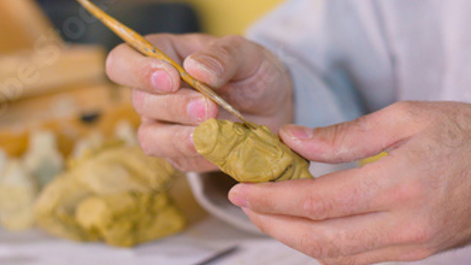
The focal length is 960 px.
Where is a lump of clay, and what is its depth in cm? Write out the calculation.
Location: (111, 199)
Opposite edges: (34, 206), (168, 196)
Apparent size = sqrt((168 - 34)^2 + (206 - 196)^2) = 134 px
True size ≈ 14.6 cm
Depth = focal length * true size / apparent size = 960 * 14.6 / 134 = 104.6 cm
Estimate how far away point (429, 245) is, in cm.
78.7
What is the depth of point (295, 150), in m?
0.843
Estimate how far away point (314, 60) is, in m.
1.124
